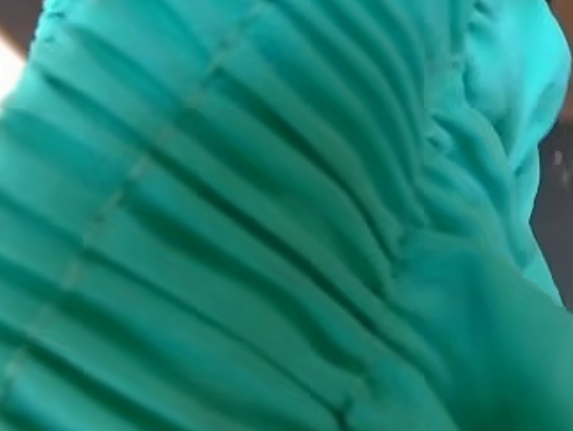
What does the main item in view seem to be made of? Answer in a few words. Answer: Smooth woven fabric
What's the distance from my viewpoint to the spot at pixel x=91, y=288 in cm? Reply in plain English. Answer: In this image, the depth of the spot at pixel x=91, y=288 is roughly 6.8 centimetres.
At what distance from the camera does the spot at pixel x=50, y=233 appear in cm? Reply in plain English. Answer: The spot at pixel x=50, y=233 has a depth from the camera of 6.8 centimetres.
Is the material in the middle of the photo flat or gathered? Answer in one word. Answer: Gathered
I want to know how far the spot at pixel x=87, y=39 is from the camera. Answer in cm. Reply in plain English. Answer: The spot at pixel x=87, y=39 has a depth from the camera of 6.9 centimetres.
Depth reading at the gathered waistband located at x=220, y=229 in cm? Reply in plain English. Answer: In this image, the depth of the gathered waistband located at x=220, y=229 is roughly 7.2 centimetres.
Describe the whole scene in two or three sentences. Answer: A close-up view shows teal fabric, bunched into a band of folds with a line of stitching running across it. Looser fabric spreads out on the right side. The background is mostly hidden, with dark areas at the right and a bright patch at the upper left.
